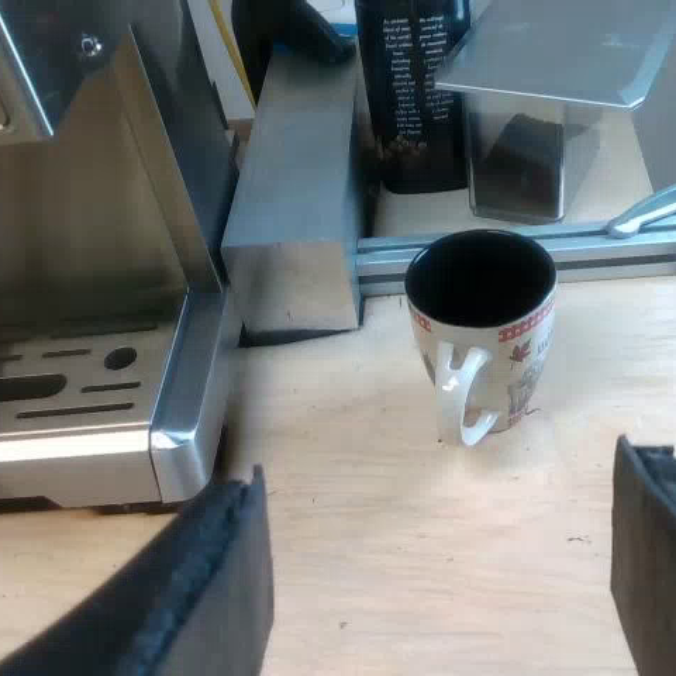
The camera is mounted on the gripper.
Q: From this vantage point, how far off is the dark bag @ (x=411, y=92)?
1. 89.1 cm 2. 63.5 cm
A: 2
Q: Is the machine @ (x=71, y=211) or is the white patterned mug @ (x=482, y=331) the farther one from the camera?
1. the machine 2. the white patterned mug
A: 1
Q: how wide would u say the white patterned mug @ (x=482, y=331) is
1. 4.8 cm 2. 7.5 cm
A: 2
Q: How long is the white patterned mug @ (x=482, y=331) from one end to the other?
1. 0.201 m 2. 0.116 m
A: 2
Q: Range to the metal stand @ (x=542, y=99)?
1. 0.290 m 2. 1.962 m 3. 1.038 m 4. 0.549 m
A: 4
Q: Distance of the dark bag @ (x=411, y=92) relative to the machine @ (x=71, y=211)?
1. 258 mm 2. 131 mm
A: 1
